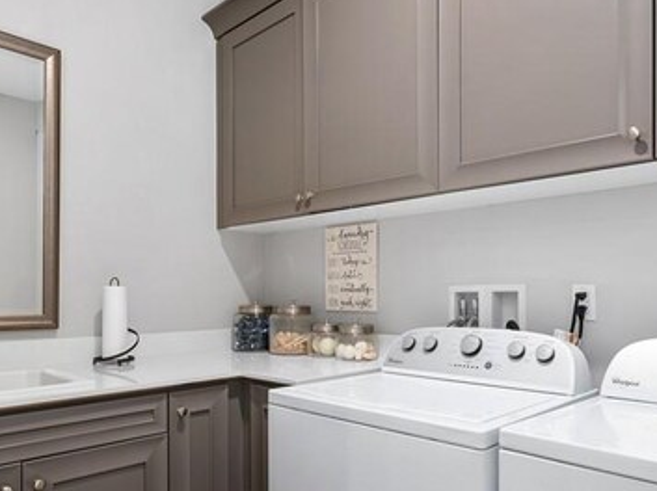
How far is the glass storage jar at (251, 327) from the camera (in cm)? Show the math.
Endpoints: (251, 303), (251, 352)
Real span: about 22.3 cm
Span in pixels = 352 - 303 = 49 px
Focal length: about 540 px
Depth = focal length * real span / span in pixels = 540 * 22.3 / 49 = 245.8 cm
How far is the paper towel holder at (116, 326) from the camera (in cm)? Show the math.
Endpoints: (118, 277), (107, 364)
Real span: about 33.3 cm
Span in pixels = sqrt((118 - 107)^2 + (364 - 277)^2) = 88 px
Depth = focal length * real span / span in pixels = 540 * 33.3 / 88 = 204.3 cm
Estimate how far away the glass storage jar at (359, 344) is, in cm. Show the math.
Endpoints: (335, 347), (378, 347)
Real span: about 17.0 cm
Span in pixels = 378 - 335 = 43 px
Depth = focal length * real span / span in pixels = 540 * 17.0 / 43 = 213.5 cm
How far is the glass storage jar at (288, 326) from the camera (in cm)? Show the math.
Endpoints: (290, 303), (290, 355)
Real span: about 22.6 cm
Span in pixels = 355 - 303 = 52 px
Depth = focal length * real span / span in pixels = 540 * 22.6 / 52 = 234.7 cm
